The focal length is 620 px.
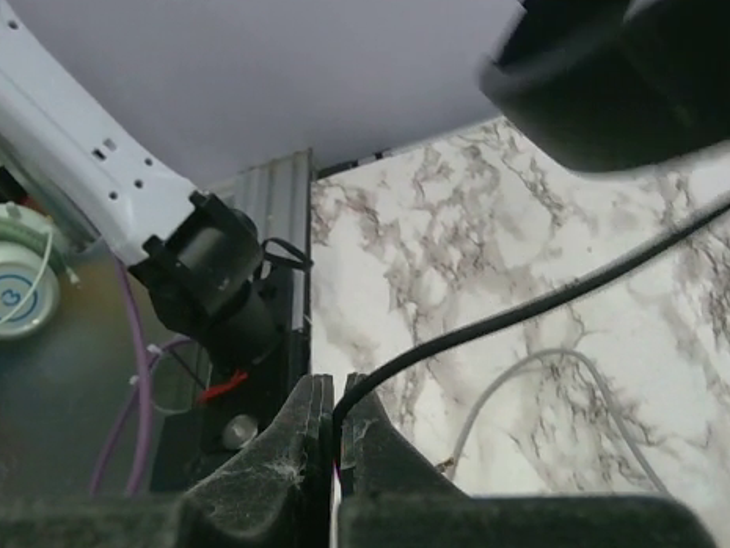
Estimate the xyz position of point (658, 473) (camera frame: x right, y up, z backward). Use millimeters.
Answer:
(171, -116, -349)

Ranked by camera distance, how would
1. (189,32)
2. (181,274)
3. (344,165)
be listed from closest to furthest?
(181,274) < (189,32) < (344,165)

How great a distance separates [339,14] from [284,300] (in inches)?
11.76

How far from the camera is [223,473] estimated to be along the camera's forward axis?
0.281ft

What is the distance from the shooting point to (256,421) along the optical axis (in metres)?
0.47

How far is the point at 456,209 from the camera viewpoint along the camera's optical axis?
1.896 ft

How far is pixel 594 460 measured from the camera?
1.209 feet

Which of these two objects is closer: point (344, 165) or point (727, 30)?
point (727, 30)

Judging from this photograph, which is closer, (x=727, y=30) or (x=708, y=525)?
(x=727, y=30)

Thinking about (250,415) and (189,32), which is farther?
(189,32)

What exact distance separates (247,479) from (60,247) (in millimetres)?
720

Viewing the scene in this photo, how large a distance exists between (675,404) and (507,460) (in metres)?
0.11

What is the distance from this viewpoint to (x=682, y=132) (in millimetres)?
92

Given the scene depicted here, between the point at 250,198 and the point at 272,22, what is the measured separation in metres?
0.19

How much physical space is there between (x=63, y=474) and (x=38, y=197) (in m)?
0.35

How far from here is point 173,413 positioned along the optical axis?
51.7cm

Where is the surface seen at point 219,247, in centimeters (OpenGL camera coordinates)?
(-10.3, 1.8, -43.8)

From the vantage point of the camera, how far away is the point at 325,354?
1.664ft

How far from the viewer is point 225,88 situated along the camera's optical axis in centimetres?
68.8

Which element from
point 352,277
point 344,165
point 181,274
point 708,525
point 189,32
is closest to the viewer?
point 708,525

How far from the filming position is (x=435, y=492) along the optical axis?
0.241 ft

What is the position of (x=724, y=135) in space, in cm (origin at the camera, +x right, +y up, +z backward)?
(5.1, 2.0, -8.8)

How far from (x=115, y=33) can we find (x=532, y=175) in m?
0.44
